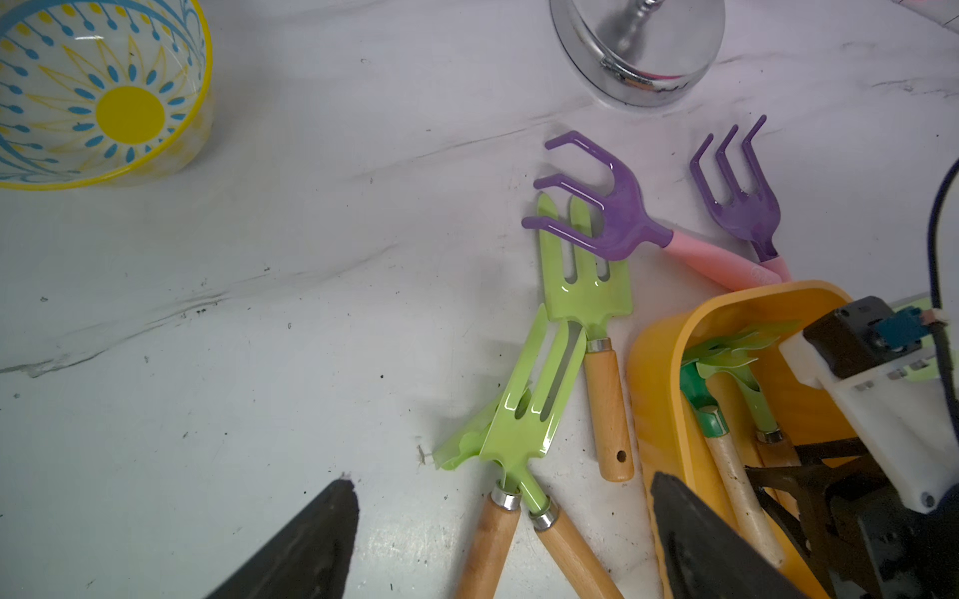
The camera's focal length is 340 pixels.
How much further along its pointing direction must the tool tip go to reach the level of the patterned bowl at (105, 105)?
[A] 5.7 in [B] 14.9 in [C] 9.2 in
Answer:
[A] 5.7 in
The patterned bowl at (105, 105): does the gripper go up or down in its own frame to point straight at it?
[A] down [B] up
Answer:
[B] up
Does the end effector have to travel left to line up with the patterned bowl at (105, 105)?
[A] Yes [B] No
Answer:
[A] Yes
